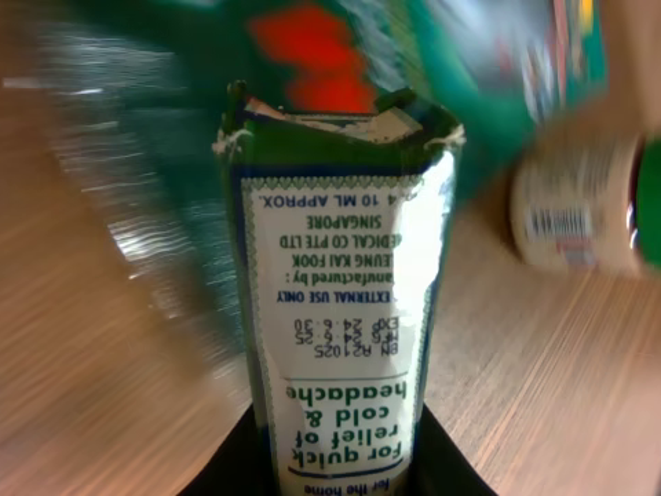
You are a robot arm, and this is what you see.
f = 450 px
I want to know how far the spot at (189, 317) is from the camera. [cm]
13.5 cm.
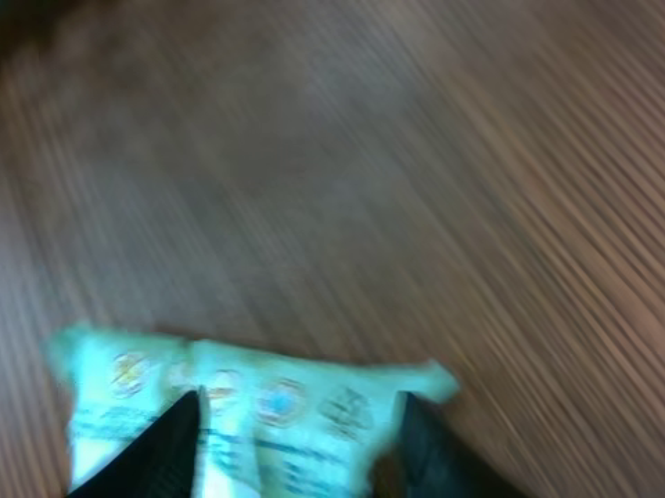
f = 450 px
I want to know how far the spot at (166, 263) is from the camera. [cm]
15.5 cm.
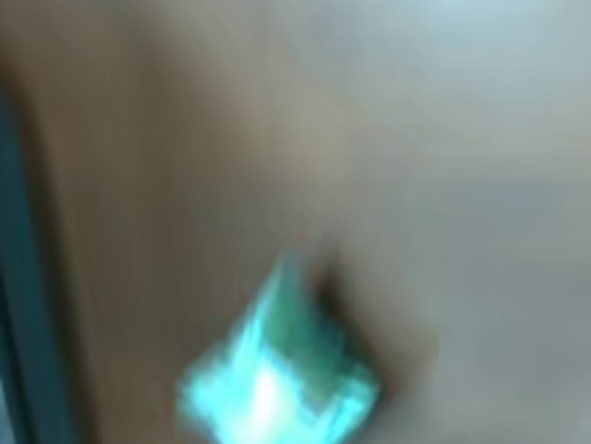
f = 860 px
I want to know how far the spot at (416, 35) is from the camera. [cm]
32.8 cm.
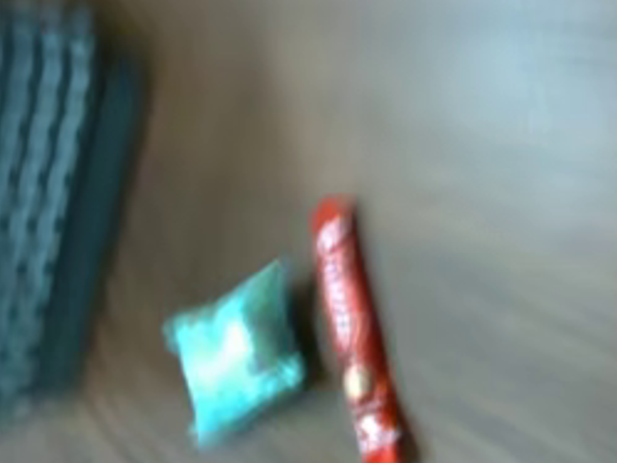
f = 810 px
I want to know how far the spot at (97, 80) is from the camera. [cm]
61.6 cm.
